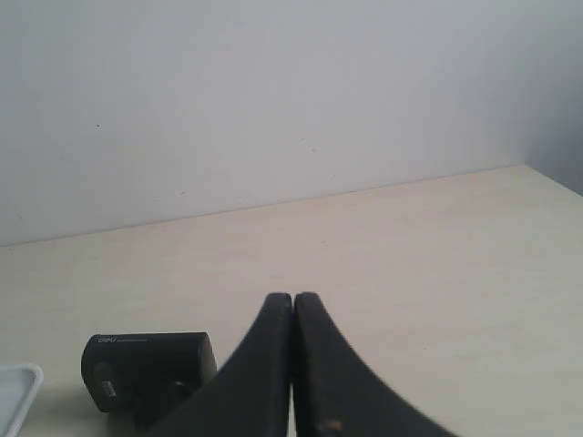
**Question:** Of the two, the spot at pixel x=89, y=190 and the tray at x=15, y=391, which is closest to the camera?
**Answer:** Closer: the tray at x=15, y=391

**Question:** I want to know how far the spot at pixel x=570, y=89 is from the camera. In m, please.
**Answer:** Roughly 0.663 m.

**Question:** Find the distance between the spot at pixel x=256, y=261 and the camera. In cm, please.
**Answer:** Close to 55.4 cm.

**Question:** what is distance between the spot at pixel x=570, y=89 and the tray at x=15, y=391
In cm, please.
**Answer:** Roughly 78.1 cm in a straight line.

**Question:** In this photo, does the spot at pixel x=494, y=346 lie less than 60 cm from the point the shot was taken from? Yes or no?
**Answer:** Yes.

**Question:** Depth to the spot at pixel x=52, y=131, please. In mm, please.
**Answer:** 606 mm.

